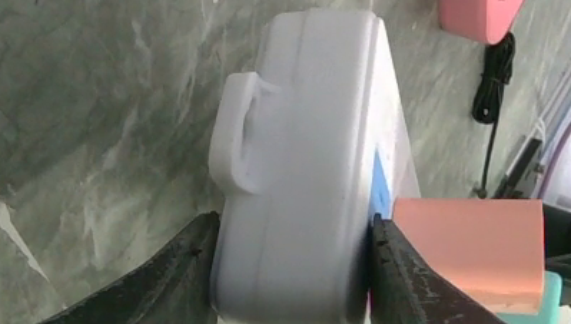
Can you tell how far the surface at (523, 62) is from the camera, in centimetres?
It's 50.8 centimetres away.
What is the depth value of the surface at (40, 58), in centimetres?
Its depth is about 14.6 centimetres.
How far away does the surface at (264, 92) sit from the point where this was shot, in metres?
Roughly 0.144 metres.
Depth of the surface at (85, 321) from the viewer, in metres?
The surface at (85, 321) sits about 0.086 metres away.
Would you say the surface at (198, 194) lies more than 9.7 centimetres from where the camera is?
Yep.
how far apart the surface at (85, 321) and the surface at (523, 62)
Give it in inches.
Around 19.3 inches, point to point.
